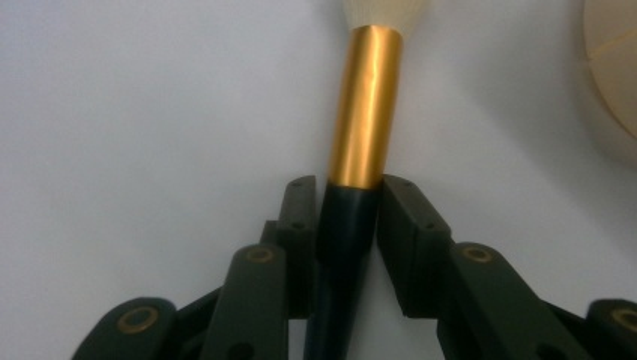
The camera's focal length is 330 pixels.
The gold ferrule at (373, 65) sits 3.0 in from the camera.
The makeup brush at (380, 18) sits 3.1 in from the camera.
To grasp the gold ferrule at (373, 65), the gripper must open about 0.5 in.
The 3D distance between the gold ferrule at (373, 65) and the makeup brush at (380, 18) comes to 0.5 in.
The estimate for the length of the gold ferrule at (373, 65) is 1.5 in.
